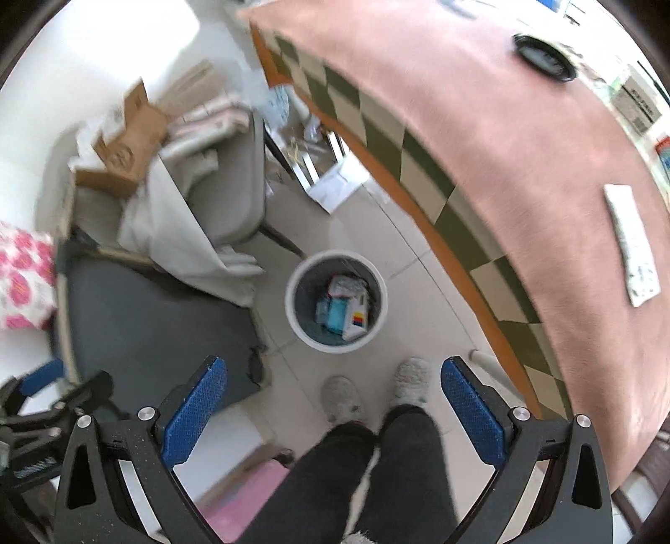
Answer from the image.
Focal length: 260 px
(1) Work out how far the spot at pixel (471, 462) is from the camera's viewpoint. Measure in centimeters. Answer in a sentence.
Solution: The camera sees the spot at pixel (471, 462) at a depth of 70.4 cm.
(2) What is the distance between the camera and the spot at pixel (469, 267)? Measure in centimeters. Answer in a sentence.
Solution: In camera coordinates, the spot at pixel (469, 267) has a depth of 26.9 cm.
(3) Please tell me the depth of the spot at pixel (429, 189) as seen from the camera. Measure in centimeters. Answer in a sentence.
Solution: Measured from the camera, the spot at pixel (429, 189) is 24.6 cm away.
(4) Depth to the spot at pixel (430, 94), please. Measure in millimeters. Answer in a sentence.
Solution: Looking through the camera, the spot at pixel (430, 94) is about 152 mm away.
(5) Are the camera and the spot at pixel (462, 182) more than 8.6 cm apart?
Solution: yes
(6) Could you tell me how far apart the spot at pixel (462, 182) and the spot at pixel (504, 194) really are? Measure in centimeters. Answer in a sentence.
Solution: The Euclidean distance from the spot at pixel (462, 182) to the spot at pixel (504, 194) measures 3.2 cm.
